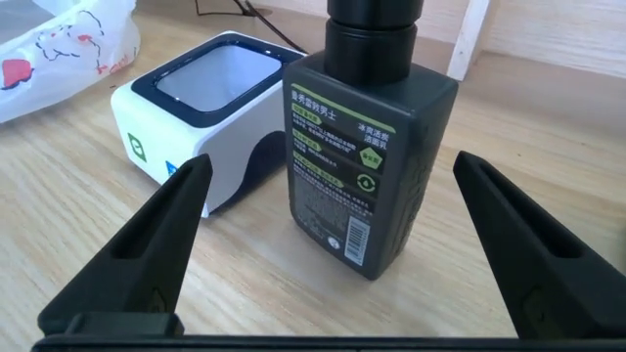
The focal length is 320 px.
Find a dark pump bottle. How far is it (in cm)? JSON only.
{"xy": [368, 102], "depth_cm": 10.6}
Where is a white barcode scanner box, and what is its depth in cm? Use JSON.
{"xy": [213, 98], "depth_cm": 20.4}
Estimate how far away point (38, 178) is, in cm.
23.6
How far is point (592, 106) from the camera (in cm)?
29.1
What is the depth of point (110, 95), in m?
0.322
